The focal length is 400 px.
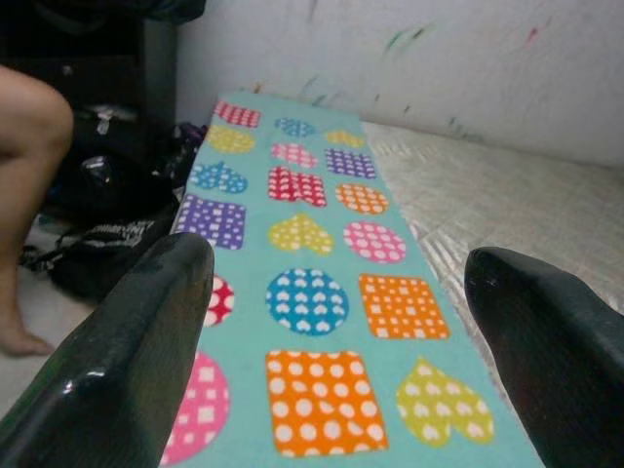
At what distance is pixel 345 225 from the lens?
79.5 centimetres

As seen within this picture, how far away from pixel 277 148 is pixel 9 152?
0.54 m

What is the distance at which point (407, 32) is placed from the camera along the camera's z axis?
4.085ft

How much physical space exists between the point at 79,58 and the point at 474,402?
1009 mm

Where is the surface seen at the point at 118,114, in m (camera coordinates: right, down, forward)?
(-0.480, -0.289, 0.960)

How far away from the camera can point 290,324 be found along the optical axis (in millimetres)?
558

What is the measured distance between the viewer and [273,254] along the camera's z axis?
0.67m

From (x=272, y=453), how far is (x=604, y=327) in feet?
1.37

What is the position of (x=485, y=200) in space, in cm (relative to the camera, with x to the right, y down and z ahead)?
(45.5, -8.8, 105.9)

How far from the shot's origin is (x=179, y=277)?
3.03 inches

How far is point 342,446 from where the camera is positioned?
432 millimetres

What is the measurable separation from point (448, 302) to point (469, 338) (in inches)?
3.05

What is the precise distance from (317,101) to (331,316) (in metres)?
0.94

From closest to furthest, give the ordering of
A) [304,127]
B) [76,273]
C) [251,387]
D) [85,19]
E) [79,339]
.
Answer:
[79,339], [251,387], [85,19], [76,273], [304,127]

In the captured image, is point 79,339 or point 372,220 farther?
point 372,220

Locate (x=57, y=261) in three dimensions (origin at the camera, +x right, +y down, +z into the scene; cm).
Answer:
(-65.2, 7.2, 99.4)

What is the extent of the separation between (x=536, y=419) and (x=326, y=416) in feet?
1.39

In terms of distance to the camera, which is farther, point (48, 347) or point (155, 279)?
point (48, 347)

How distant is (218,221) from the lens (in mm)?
712

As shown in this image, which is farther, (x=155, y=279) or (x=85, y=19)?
(x=85, y=19)

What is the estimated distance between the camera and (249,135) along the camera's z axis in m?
1.01

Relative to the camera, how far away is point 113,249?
901 mm

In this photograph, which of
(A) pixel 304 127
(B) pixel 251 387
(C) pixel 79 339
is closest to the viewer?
(C) pixel 79 339
